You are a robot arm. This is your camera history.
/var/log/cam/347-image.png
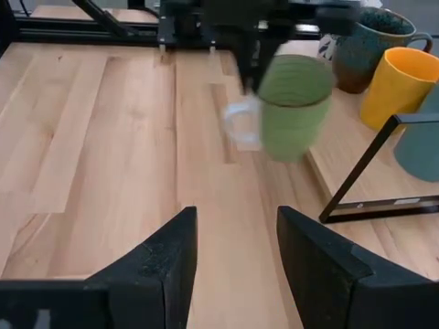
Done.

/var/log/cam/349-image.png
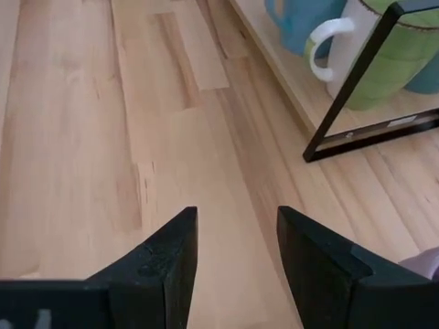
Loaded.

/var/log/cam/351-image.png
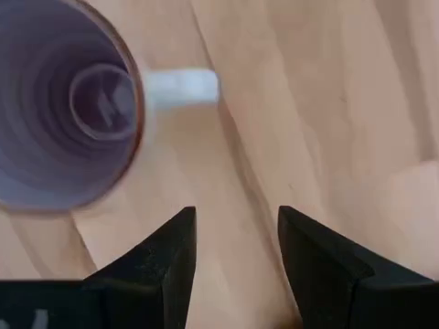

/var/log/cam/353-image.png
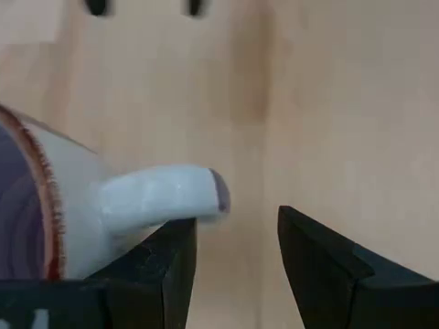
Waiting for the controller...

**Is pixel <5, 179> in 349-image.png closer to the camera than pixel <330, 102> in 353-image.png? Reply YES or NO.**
NO.

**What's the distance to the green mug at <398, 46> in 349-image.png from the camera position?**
23.6 cm.

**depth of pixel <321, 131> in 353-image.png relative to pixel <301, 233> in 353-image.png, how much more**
7.5 cm.

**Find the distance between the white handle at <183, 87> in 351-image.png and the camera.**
20.6 cm.

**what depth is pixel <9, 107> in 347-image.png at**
46.8 cm.

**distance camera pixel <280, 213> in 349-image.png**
10.2 cm.

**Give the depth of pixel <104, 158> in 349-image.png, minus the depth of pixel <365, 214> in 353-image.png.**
17.2 cm.

